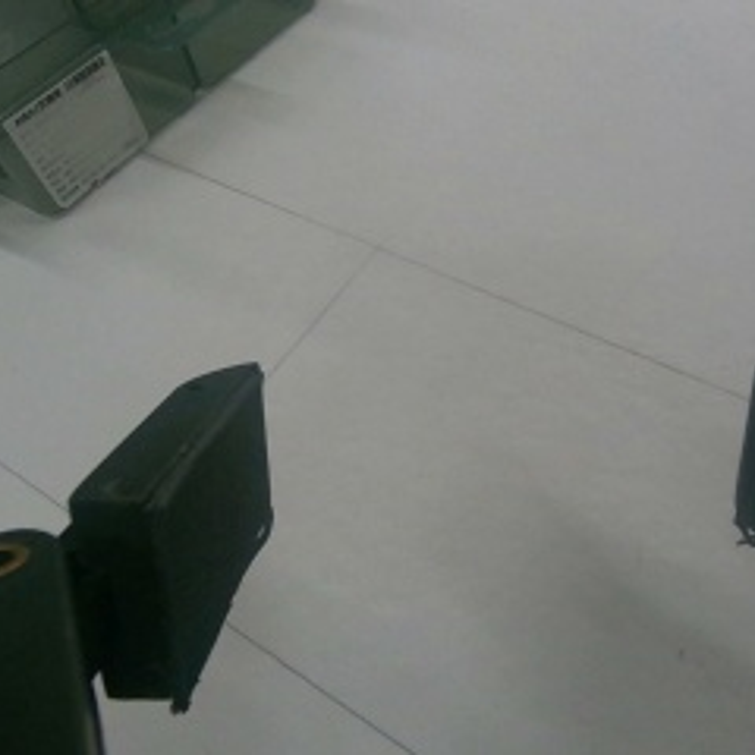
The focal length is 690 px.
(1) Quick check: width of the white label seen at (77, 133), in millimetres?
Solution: Around 32 millimetres, I'd say.
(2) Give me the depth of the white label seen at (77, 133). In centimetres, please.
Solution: Approximately 18.3 centimetres.
